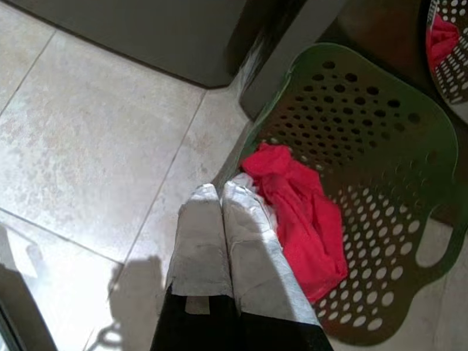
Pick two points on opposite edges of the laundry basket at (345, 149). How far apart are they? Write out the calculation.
True span ≈ 35.0 cm
Edge pixels: (296, 59), (421, 288)
Span in the image = √((421 − 296)² + (288 − 59)²) = 261 px
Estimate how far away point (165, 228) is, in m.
0.735
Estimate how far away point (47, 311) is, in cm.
66.0
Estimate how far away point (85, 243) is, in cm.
69.9
